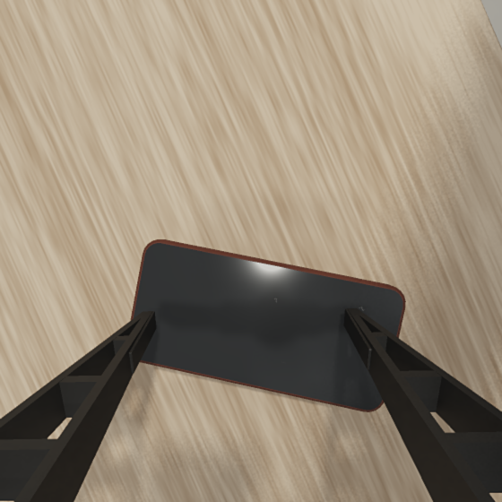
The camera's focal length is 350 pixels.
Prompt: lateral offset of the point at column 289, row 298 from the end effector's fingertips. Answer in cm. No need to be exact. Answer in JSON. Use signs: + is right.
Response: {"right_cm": 2}

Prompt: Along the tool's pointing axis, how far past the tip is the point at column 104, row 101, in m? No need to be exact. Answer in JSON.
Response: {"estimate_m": 0.05}

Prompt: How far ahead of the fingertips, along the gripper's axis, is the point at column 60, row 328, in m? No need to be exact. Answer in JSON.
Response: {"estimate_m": 0.02}

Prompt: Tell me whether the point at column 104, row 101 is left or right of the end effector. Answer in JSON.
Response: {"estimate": "left"}

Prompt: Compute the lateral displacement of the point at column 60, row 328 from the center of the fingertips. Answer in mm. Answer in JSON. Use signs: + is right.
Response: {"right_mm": -110}

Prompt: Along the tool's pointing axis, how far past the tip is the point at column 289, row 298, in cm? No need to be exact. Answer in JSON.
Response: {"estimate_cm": 1}

